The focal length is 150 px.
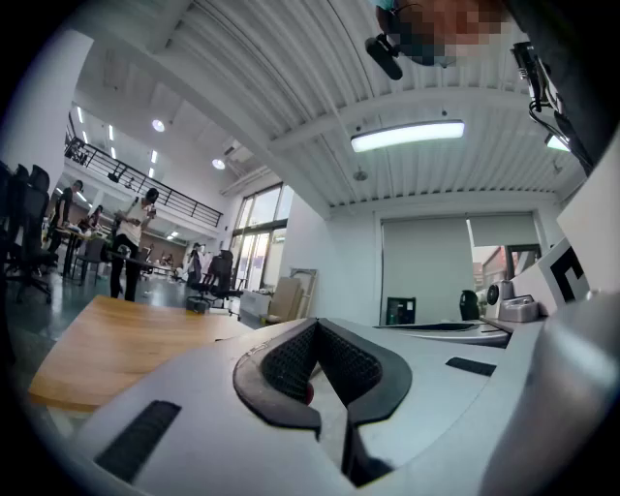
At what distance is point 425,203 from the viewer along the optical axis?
229.2cm

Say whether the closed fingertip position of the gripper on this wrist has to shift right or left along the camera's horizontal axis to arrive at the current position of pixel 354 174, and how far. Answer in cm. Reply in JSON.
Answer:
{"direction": "right", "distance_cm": 51.5}

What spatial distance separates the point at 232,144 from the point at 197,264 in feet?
12.753

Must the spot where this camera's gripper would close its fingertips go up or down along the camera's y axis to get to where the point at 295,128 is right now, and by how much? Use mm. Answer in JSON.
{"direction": "up", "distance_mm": 1486}

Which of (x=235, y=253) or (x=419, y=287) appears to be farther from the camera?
(x=235, y=253)

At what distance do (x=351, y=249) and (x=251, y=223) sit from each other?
4.157 m

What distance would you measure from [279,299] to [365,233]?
2255 mm

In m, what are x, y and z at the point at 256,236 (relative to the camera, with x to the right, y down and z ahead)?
(-2.043, -0.312, 4.967)

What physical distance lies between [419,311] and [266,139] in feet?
11.622

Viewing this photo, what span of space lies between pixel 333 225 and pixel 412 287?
2.005 metres

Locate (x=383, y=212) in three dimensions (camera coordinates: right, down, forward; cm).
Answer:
(138.5, -66.4, 274.8)

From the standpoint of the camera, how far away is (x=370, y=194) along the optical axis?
2650mm

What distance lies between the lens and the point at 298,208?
3.886m

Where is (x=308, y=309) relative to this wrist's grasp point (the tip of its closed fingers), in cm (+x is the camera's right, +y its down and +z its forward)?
(-11.6, 119.2, 260.4)

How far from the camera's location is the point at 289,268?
3.444 m

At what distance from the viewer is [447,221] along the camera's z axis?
7.289 feet

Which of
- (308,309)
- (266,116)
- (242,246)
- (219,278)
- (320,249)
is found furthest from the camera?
(242,246)

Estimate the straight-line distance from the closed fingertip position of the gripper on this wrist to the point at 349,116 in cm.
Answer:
174.9

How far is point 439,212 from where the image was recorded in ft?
7.163

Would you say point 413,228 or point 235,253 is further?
point 235,253

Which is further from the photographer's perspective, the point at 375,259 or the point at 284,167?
the point at 375,259

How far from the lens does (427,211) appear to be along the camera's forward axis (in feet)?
7.481

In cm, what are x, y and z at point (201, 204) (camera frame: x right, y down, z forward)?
(-491.5, -177.7, 533.1)

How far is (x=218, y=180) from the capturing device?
5.725 meters

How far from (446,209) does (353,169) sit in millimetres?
1863

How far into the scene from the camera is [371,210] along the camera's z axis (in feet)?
9.283

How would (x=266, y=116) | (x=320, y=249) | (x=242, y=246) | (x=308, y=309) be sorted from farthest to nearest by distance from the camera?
(x=242, y=246), (x=320, y=249), (x=308, y=309), (x=266, y=116)
